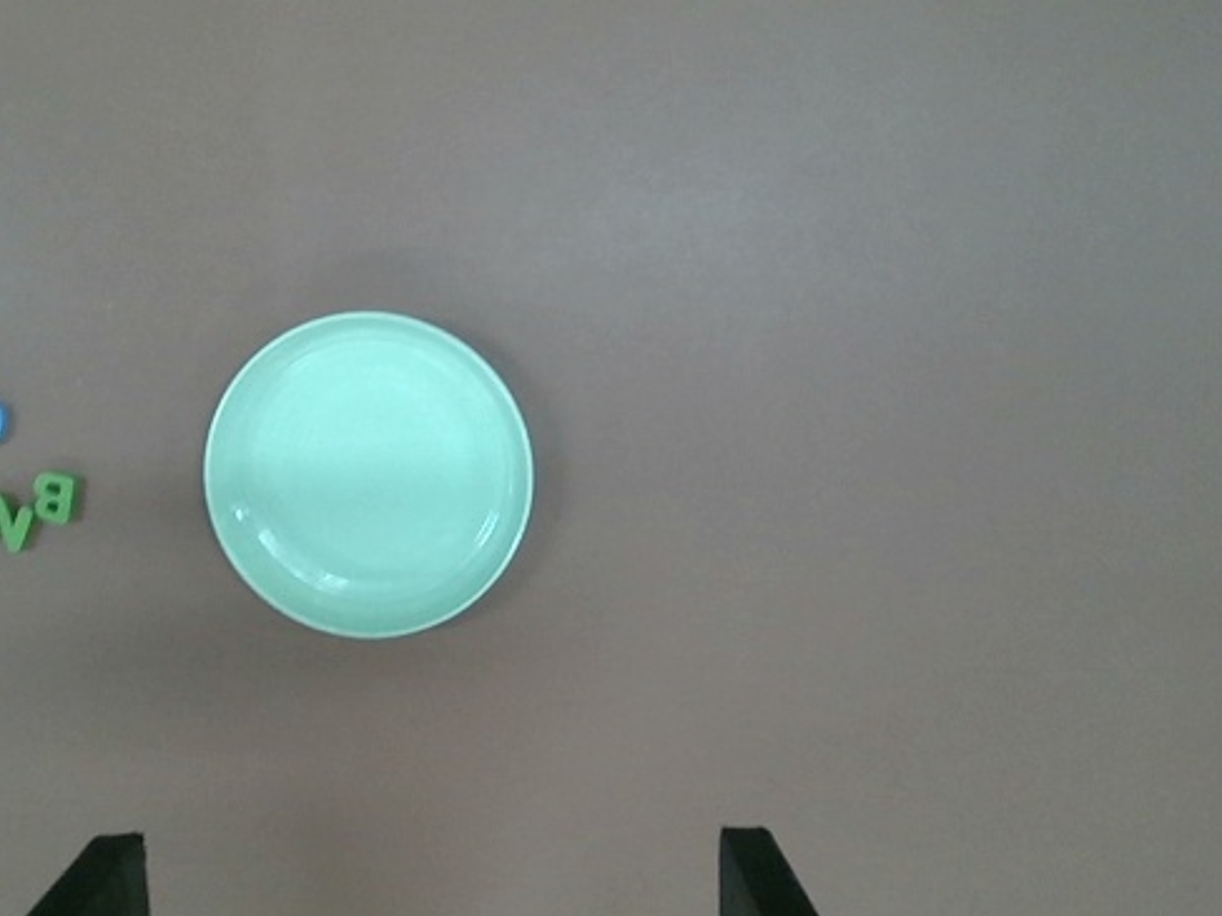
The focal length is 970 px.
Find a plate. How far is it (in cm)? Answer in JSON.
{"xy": [367, 463], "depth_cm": 60.6}
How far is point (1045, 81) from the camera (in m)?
0.567
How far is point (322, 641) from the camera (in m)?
0.628
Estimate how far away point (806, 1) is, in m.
0.562
